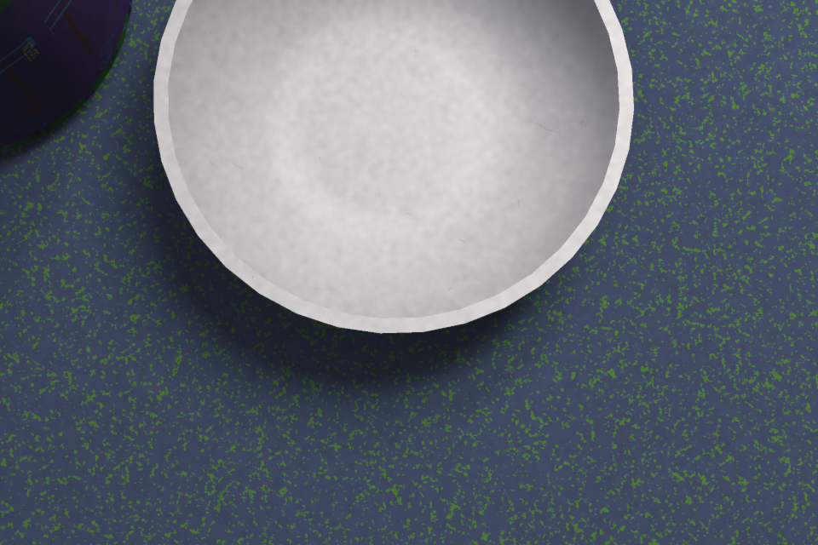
**Question:** Please report the distance between the lens and the point at [567, 199]. Round it.
**Answer:** 30 cm

**Question:** depth from camera for the point at [446, 9]
Round it.
**Answer:** 32 cm

**Question:** Measure the straight-line distance from the point at [24, 513] to the bowl at pixel [394, 147]. Round it.
**Answer:** 11 cm

**Question:** Calculate the distance from the point at [553, 409] to the point at [266, 94]. Round it.
**Answer:** 9 cm

**Question:** What's the depth of the bowl at pixel [394, 147] in this frame? Round it.
**Answer:** 32 cm

**Question:** how far is it the point at [438, 296] to the point at [446, 9]
Round it.
**Answer:** 7 cm

**Question:** distance from camera to the point at [553, 409]? Round it.
**Answer:** 31 cm

**Question:** I'd like the distance from the camera to the point at [24, 513]. Round it.
**Answer:** 31 cm

